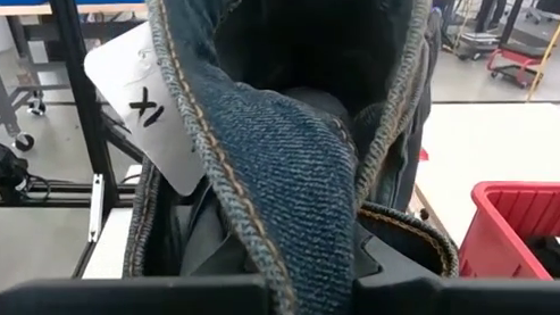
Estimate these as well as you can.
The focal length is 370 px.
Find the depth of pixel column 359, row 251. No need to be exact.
7 centimetres
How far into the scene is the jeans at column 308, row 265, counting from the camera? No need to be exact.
7 centimetres
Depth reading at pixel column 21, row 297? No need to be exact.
3 centimetres
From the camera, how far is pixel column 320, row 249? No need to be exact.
7 centimetres
